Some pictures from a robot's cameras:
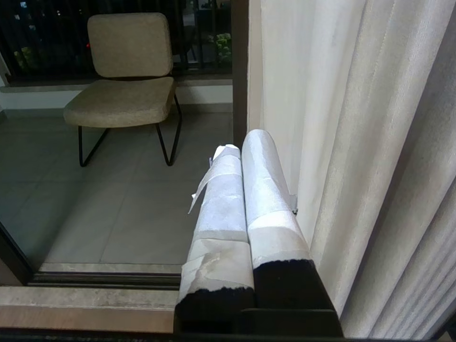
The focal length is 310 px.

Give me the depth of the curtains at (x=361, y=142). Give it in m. 0.50
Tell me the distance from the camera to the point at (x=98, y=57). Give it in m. 2.10
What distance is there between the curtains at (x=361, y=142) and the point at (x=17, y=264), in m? 1.47
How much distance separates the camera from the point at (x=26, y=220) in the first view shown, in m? 1.69
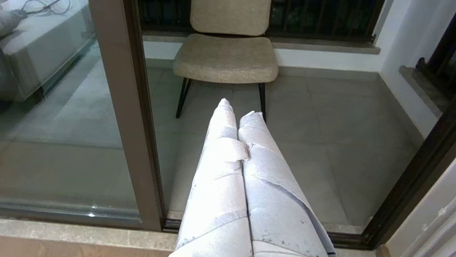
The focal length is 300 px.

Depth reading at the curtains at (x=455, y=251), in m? 0.93
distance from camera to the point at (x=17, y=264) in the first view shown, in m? 1.29
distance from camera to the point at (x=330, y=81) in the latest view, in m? 2.47
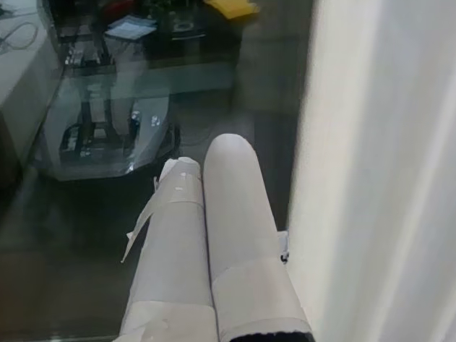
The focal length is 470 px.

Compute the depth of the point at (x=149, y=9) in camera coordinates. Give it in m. 0.77
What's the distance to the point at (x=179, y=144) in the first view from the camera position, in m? 2.20
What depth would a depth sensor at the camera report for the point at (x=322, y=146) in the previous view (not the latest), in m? 1.92
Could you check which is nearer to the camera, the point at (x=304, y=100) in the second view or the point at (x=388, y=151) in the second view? point at (x=388, y=151) in the second view
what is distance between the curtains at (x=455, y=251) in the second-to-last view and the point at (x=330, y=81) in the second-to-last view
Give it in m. 1.72
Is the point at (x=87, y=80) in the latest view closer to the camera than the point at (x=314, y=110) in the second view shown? Yep.
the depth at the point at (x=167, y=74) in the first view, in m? 2.18
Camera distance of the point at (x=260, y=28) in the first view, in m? 0.63
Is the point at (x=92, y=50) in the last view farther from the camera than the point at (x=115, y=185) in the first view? Nope.
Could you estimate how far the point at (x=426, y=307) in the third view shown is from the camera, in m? 1.11
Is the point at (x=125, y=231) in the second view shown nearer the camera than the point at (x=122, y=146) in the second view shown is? Nope.
